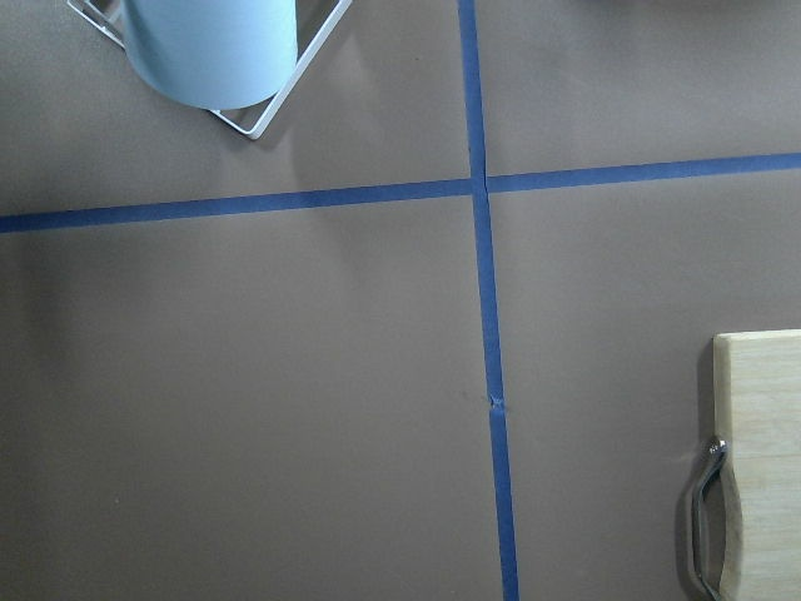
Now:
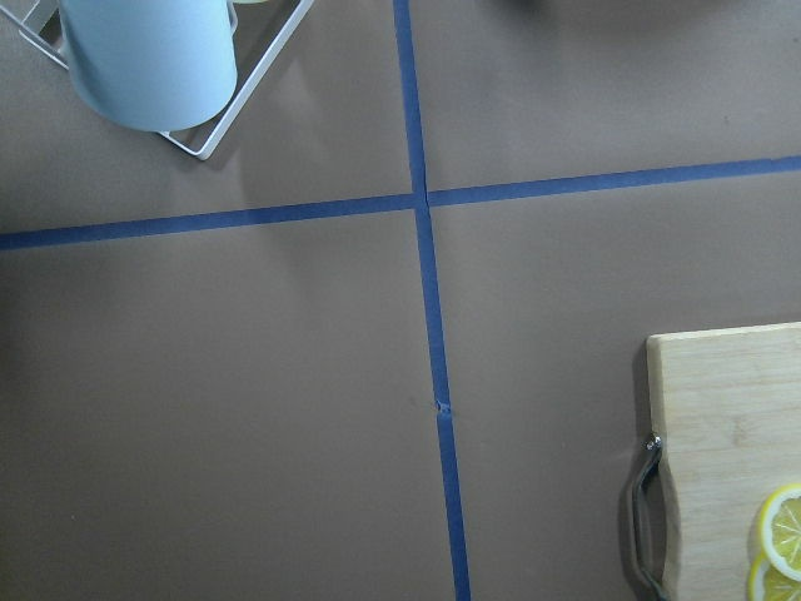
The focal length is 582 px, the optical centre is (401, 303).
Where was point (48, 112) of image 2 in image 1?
[95, 86]
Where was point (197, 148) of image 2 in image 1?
[248, 127]
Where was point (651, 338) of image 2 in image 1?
[719, 337]
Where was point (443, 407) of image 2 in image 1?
[497, 402]
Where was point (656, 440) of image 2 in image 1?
[720, 444]
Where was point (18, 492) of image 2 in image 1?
[62, 476]
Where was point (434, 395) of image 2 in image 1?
[488, 389]
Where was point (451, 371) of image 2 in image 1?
[505, 365]
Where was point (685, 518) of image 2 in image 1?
[747, 526]
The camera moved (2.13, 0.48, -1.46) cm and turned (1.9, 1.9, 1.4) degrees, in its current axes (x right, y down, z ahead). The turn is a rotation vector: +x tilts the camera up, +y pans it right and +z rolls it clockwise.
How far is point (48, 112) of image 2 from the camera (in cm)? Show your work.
Match in image 1: (95, 86)
Lens distortion: small
Corrected for the turn = (95, 86) rotated by (-1.9, -1.9, -1.4) degrees = (69, 112)
Shift in x = 69 - 48 = 21 px
Pixels from centre = 69 - 401 = -332 px
Depth = (focal length × move right - pixels from centre × move ahead) / shift = (582 × 2.13 - (-332) × (-1.46)) / 21 = (1239.66 - 484.72) / 21 = 754.94 / 21 = 35.9 cm
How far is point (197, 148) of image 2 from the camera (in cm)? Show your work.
Match in image 1: (248, 127)
Lens distortion: small
Corrected for the turn = (248, 127) rotated by (-1.9, -1.9, -1.4) degrees = (225, 150)
Shift in x = 225 - 197 = 28 px
Pixels from centre = 225 - 401 = -176 px
Depth = (focal length × move right - pixels from centre × move ahead) / shift = (582 × 2.13 - (-176) × (-1.46)) / 28 = (1239.66 - 256.96) / 28 = 982.7 / 28 = 35.1 cm
